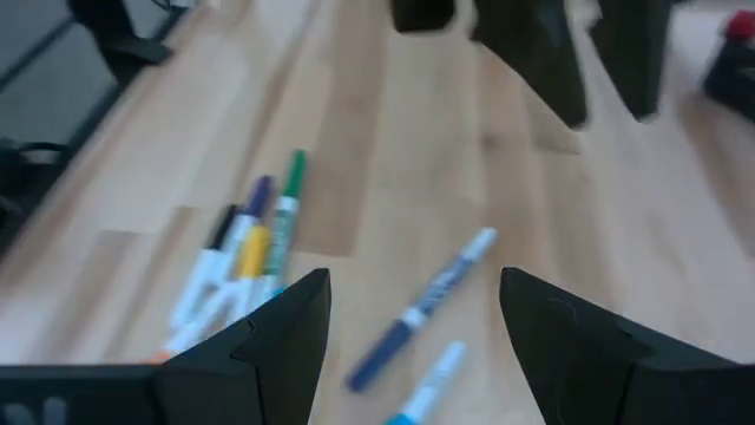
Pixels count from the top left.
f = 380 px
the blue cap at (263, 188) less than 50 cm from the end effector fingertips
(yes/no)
yes
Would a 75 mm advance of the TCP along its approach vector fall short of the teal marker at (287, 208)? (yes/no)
yes
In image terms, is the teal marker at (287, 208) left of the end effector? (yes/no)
yes
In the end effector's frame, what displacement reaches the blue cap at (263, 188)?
left: 9.4 cm, down: 2.4 cm and forward: 17.0 cm
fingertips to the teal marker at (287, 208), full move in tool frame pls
left: 7.4 cm, down: 3.3 cm and forward: 15.4 cm
